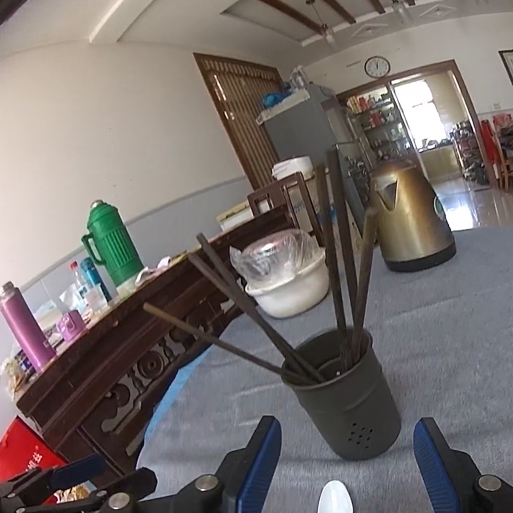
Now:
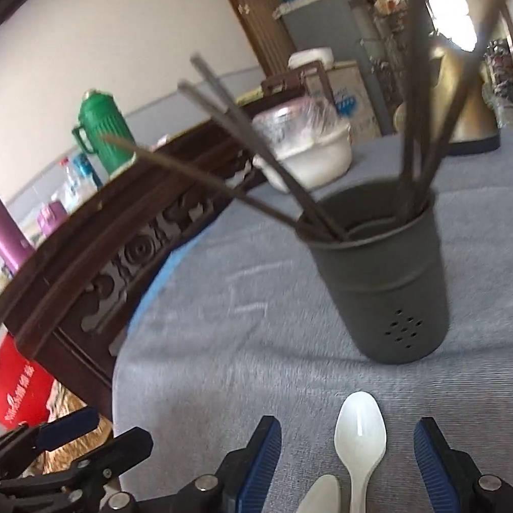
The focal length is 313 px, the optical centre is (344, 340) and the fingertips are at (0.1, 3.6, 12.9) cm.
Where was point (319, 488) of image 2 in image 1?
out of view
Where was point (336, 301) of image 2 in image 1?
[314, 420]
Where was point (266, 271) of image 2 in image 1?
[263, 392]
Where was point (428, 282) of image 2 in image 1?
[372, 402]
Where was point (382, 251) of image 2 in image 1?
[339, 386]
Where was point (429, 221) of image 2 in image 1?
[370, 359]
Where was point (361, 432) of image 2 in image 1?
[336, 508]
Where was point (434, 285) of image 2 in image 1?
[377, 403]
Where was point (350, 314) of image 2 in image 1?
[323, 428]
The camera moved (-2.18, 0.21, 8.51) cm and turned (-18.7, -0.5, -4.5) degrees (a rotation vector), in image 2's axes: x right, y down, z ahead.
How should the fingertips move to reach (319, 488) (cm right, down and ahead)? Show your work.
Same point in image 1: out of view, so can't triangulate
Depth by eye: about 16.4 cm
Right of the camera: about -1.4 cm
Down from the camera: about 8.5 cm
Offset = (right, down, depth) - fingertips = (-1.4, 8.5, 16.4) - (0.1, 3.6, 12.9) = (-1.5, 4.9, 3.5) cm
If I closed now, would that point be between the fingertips? no
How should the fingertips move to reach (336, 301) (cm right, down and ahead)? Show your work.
Same point in image 1: (314, 420)
Lens distortion: too large to triangulate
Depth by eye: about 18.6 cm
Right of the camera = (x - centre x) * depth / focal length = (336 - 344) * 18.6 / 313 = -0.5 cm
Down from the camera = (y - centre y) * depth / focal length = (301 - 340) * 18.6 / 313 = -2.3 cm
Offset = (right, down, depth) - fingertips = (-0.5, -2.3, 18.6) - (0.1, 3.6, 12.9) = (-0.6, -5.9, 5.7) cm
If I closed now, would that point be between the fingertips? no
